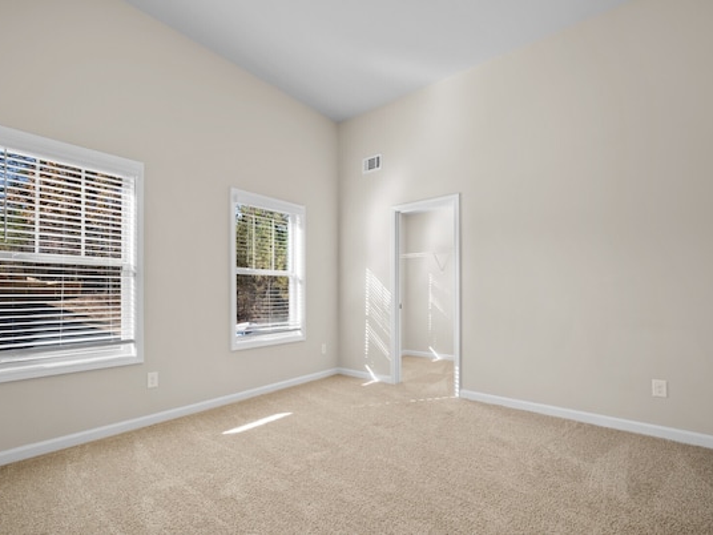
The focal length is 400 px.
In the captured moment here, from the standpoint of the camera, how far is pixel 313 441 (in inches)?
114

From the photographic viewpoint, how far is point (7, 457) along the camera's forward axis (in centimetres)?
241

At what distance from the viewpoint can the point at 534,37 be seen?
3.59 metres

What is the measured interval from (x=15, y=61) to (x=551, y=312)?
440 cm

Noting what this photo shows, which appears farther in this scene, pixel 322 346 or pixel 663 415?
pixel 322 346

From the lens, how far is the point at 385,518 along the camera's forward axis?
193 cm

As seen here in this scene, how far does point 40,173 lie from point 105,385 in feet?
5.17

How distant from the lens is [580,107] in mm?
3401

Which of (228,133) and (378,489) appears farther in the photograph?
(228,133)

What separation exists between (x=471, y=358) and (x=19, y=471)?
360 cm

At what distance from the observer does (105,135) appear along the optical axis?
2.94m

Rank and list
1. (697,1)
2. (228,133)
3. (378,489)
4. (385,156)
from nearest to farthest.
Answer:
(378,489)
(697,1)
(228,133)
(385,156)

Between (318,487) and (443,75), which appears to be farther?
(443,75)

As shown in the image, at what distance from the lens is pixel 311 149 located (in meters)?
4.81

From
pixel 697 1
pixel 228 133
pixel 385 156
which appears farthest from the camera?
pixel 385 156

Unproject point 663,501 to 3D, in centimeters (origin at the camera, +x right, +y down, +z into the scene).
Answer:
(160, 122, 214)

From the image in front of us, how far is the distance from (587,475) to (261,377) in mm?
2930

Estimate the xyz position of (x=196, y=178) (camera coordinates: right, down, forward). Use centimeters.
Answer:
(-146, -80, 355)

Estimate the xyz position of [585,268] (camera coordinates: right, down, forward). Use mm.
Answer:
(1894, 5, 3361)

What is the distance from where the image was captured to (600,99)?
3.30 metres

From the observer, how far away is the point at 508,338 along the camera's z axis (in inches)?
148

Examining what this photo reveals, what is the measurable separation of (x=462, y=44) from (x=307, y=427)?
360cm

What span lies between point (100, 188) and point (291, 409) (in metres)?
2.44
